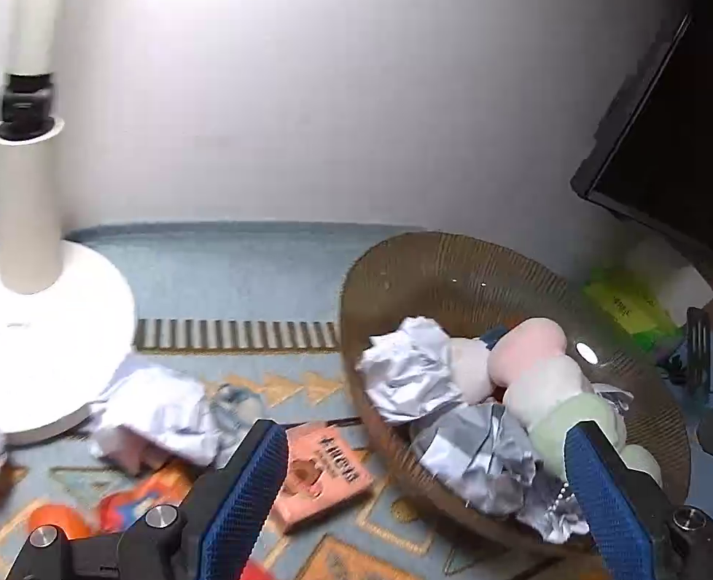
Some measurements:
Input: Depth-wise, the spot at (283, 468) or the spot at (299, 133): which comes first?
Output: The spot at (283, 468) is nearer.
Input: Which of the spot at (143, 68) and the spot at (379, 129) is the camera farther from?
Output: That would be the spot at (379, 129).
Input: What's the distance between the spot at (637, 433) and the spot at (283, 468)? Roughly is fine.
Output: About 11 in, straight-line.
